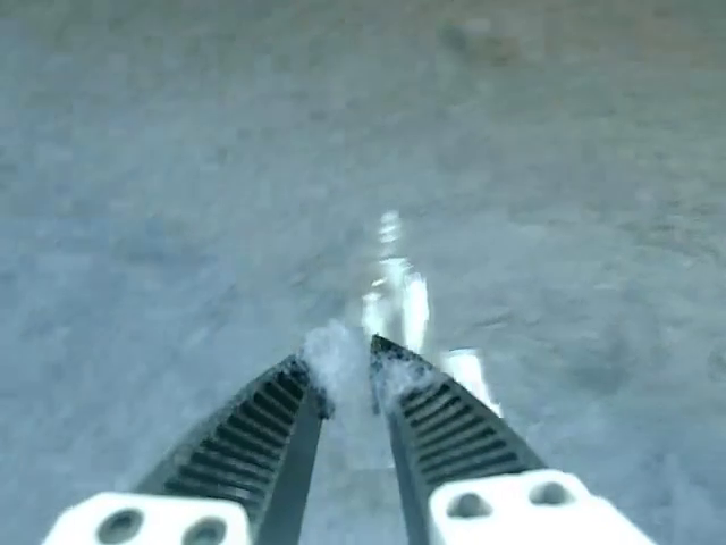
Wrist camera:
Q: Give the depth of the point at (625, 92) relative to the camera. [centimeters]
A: 30 centimeters.
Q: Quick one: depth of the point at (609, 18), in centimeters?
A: 32 centimeters.
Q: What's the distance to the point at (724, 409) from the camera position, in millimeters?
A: 232 millimeters.
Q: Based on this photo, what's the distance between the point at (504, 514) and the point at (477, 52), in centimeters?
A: 29 centimeters.
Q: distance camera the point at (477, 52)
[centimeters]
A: 30 centimeters.
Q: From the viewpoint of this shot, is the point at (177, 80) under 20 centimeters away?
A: Nope.
